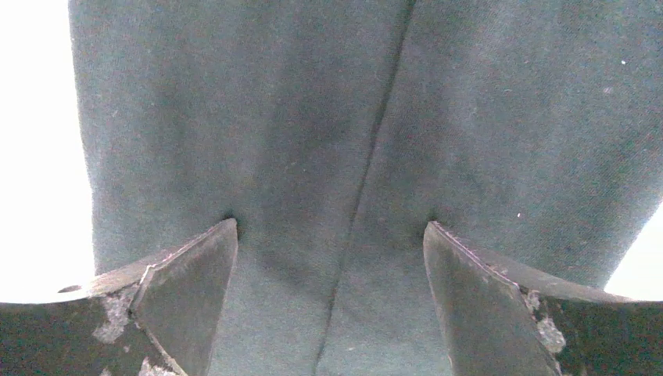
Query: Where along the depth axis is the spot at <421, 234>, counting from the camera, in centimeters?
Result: Roughly 14.5 centimeters from the viewpoint.
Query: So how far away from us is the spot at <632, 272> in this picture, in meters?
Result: 0.159 meters, roughly.
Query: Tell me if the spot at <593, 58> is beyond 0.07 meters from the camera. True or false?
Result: True.
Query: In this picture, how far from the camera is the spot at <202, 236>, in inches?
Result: Around 4.7 inches.
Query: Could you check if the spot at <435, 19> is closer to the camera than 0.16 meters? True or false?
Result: True.
